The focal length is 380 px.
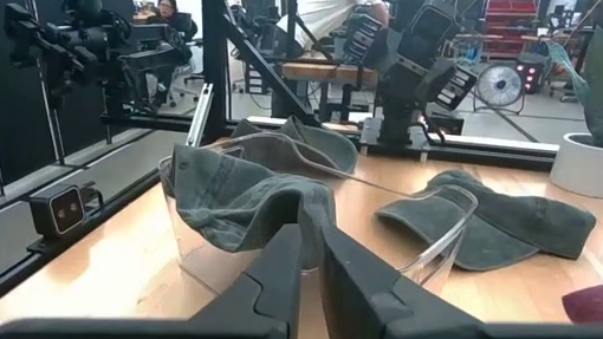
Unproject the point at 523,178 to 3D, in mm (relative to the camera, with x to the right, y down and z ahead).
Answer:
(393, 18, 715)

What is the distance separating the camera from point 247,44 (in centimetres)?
78.3

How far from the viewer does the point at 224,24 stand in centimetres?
76.3

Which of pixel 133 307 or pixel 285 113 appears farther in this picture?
pixel 285 113

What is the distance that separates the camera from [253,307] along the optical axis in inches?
2.42

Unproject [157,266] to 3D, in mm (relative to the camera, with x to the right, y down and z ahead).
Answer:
(-146, 98, 374)

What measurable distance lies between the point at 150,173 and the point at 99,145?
11.121 feet

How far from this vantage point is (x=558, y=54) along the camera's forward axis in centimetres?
66.7

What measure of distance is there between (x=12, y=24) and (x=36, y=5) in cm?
221.9

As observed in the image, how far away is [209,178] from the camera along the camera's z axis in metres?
0.317

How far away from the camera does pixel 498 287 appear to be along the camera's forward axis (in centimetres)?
40.6

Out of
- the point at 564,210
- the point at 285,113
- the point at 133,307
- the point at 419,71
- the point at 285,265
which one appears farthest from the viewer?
the point at 285,113

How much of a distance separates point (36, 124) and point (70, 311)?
121.79 inches

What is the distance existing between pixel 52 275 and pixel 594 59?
2.469ft

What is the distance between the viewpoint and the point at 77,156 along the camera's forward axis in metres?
3.268

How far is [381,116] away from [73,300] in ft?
2.074

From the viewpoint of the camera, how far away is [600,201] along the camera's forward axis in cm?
63.6

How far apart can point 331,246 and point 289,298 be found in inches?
1.05

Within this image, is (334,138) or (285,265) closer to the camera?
(285,265)

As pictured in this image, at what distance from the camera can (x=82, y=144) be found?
332.1cm

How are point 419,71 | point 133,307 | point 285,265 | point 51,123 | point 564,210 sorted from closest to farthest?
point 285,265, point 133,307, point 564,210, point 419,71, point 51,123

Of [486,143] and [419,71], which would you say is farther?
[486,143]

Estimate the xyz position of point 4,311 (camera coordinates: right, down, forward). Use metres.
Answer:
(-0.255, 0.122, 0.301)
